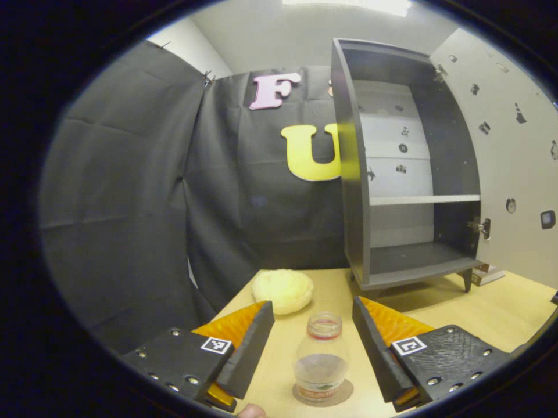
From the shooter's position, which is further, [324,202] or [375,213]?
[324,202]

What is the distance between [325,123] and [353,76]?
293 millimetres

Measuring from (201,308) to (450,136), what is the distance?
1307 millimetres

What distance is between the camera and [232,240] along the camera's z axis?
2.585ft

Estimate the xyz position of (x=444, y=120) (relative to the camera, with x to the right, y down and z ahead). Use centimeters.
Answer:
(51.3, -34.2, 35.2)

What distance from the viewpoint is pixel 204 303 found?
0.779m

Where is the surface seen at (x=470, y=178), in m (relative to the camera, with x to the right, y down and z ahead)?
(0.509, -0.102, 0.293)

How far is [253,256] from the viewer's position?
2.569 feet

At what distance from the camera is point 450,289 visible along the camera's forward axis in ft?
1.066

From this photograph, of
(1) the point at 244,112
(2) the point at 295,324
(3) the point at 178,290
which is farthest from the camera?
(1) the point at 244,112

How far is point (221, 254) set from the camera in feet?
2.566

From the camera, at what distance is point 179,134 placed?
74.4cm

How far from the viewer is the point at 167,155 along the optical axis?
0.688 metres

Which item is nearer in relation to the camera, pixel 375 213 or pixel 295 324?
pixel 295 324

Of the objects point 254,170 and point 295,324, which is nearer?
point 295,324

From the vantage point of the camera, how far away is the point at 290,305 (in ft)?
1.318

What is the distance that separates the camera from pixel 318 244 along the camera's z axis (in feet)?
2.417

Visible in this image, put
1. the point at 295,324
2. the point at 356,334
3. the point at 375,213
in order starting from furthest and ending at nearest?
the point at 375,213, the point at 295,324, the point at 356,334

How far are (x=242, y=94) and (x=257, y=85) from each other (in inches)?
4.15

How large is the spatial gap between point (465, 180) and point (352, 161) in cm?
35.7

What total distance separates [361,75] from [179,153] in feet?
2.897

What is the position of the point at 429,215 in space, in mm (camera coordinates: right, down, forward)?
(531, 26, 504)

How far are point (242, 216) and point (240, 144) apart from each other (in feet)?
1.218
